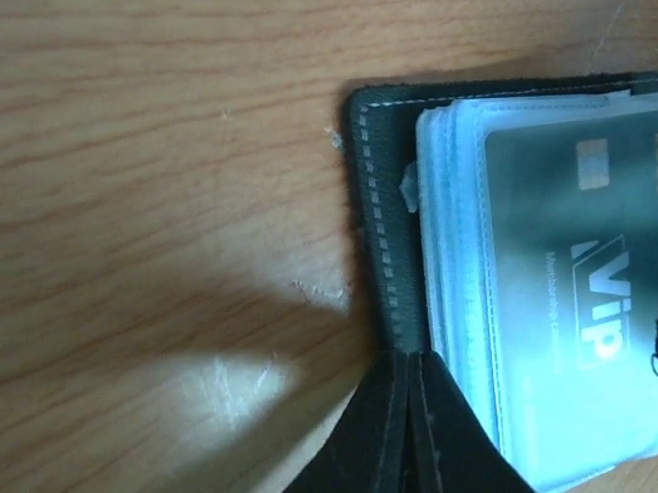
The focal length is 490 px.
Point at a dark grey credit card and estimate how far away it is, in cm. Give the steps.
Pixel: (588, 194)
Opposite edges: (582, 121), (599, 431)
Size in pixels = sqrt((599 - 582)^2 + (431 - 121)^2) = 310 px
Actual size ≈ 7.5 cm
Depth = focal length * actual size / size in pixels = 490 * 7.5 / 310 = 11.9 cm
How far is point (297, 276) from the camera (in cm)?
8.9
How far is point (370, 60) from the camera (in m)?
0.096
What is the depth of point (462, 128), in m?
0.097
